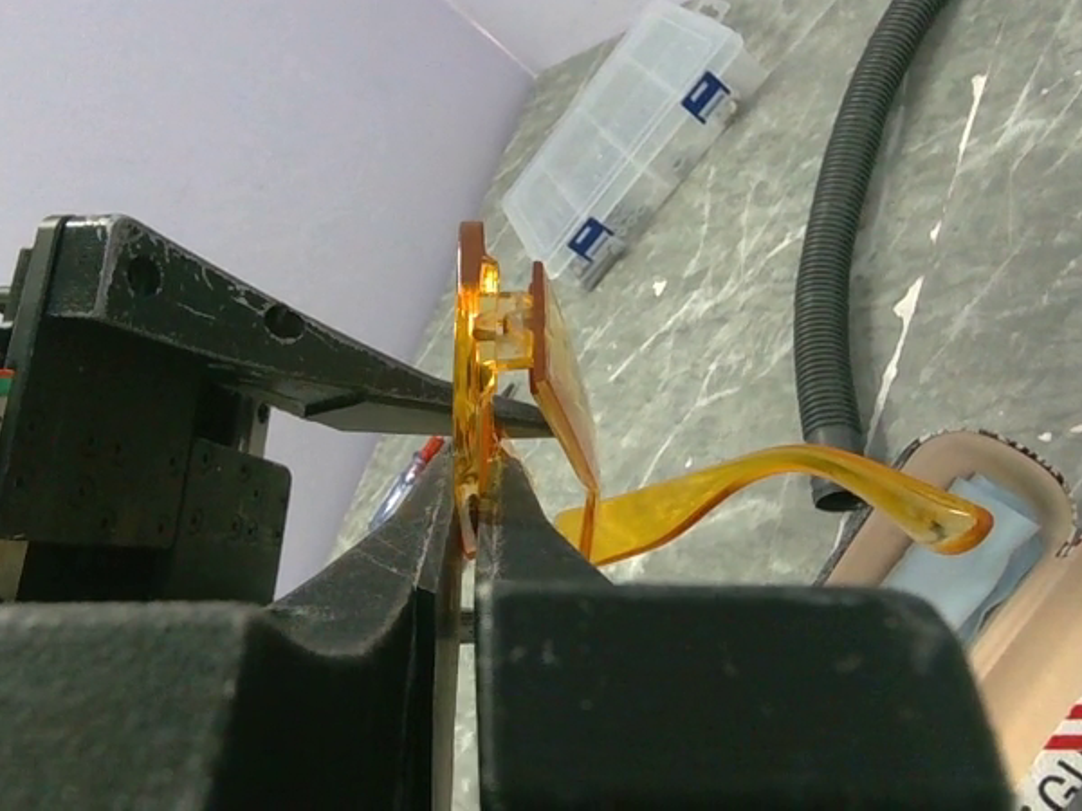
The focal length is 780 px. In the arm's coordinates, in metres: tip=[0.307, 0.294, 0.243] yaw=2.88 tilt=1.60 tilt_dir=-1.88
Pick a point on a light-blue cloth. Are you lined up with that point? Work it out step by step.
Light-blue cloth: pixel (967, 581)
Going straight down, the gripper lands at: (1028, 731)
Offset right in the image ~ 0.005 m (as if seen from straight overhead; perspective puts the point's pixel left of the landing spot)
Offset up in the image ~ 0.049 m
Image right, in the arm's axes = (cos(yaw), sin(yaw)) = (cos(2.88), sin(2.88)) = (-0.966, 0.259)
Image up, in the arm's axes = (-sin(yaw), cos(yaw)) = (-0.259, -0.966)
Move = offset right * image right + offset up * image up = 0.005 * (-0.966, 0.259) + 0.049 * (-0.259, -0.966) = (-0.018, -0.046) m
Target = tip + move = (0.307, 0.294) + (-0.018, -0.046) = (0.289, 0.248) m
Distance to move = sqrt((-0.018)**2 + (-0.046)**2) = 0.049 m
Lined up (within 0.02 m)? 0.049 >= 0.02, so no
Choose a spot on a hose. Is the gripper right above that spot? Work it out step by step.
Hose: pixel (825, 368)
Going straight down, the gripper lands at: (1028, 731)
Offset right in the image ~ -0.013 m
Offset up in the image ~ 0.159 m
Image right, in the arm's axes = (cos(yaw), sin(yaw)) = (cos(2.88), sin(2.88)) = (-0.966, 0.259)
Image up, in the arm's axes = (-sin(yaw), cos(yaw)) = (-0.259, -0.966)
Move = offset right * image right + offset up * image up = -0.013 * (-0.966, 0.259) + 0.159 * (-0.259, -0.966) = (-0.029, -0.157) m
Target = tip + move = (0.307, 0.294) + (-0.029, -0.157) = (0.278, 0.137) m
Distance to move = sqrt((-0.029)**2 + (-0.157)**2) = 0.160 m
Lined up (within 0.02 m)? 0.160 >= 0.02, so no
